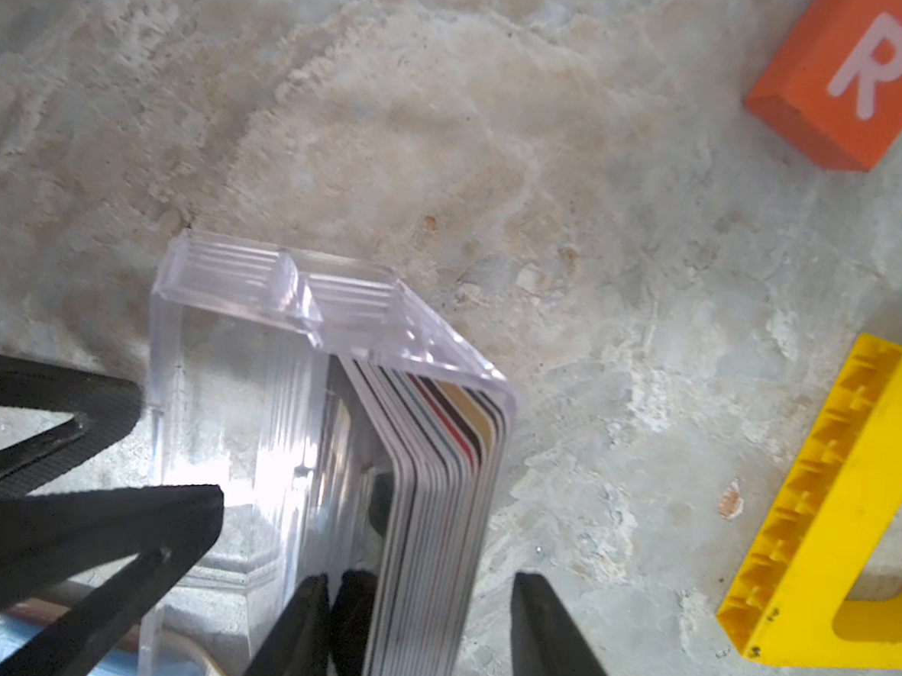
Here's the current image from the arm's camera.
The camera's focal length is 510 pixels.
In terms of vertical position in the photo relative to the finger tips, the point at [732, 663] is further down.
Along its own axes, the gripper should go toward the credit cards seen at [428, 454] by 0.00 m right and 0.03 m up.
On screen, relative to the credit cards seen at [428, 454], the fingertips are lower.
